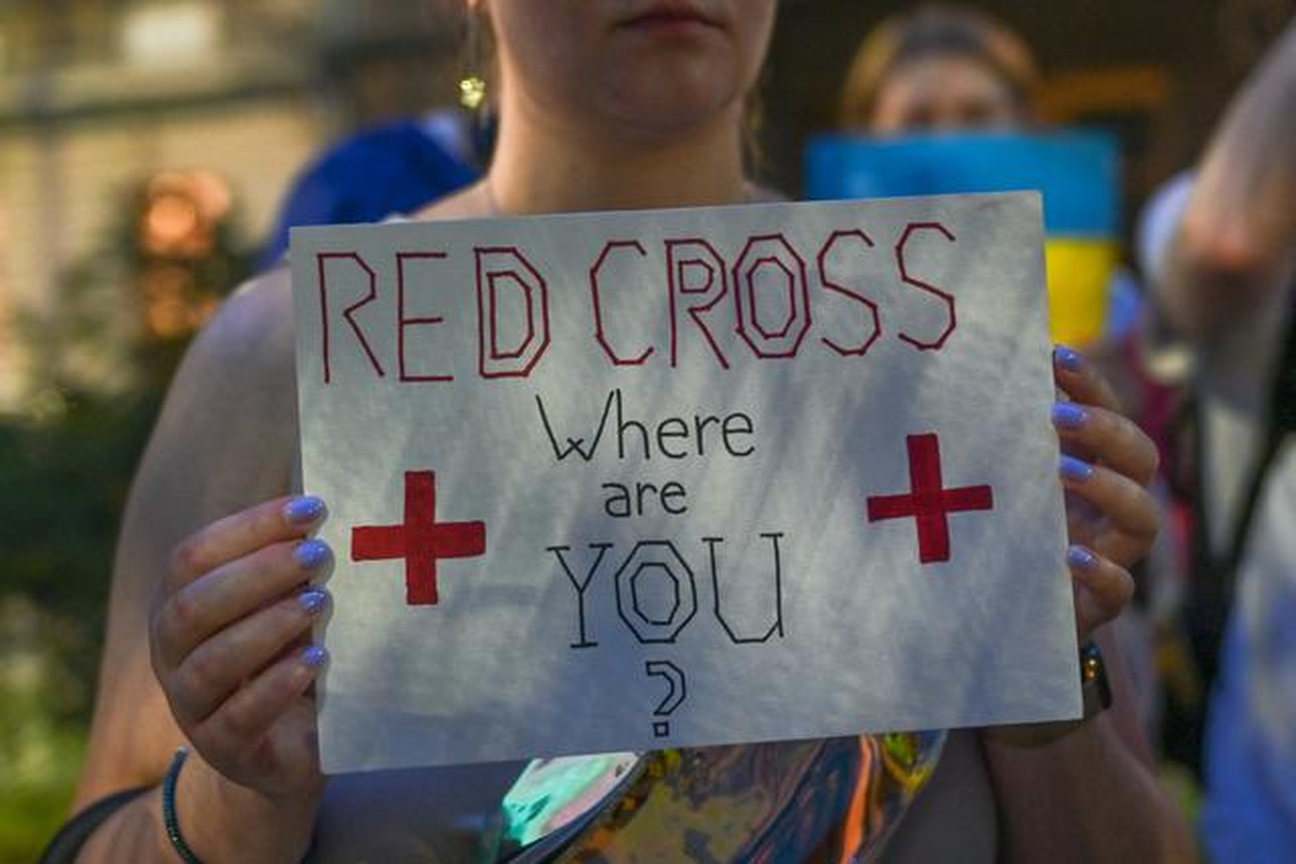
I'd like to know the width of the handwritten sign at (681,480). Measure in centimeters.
31
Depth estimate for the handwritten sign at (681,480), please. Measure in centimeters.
114
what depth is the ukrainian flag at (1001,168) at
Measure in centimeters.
201
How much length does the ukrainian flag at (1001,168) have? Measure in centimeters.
23
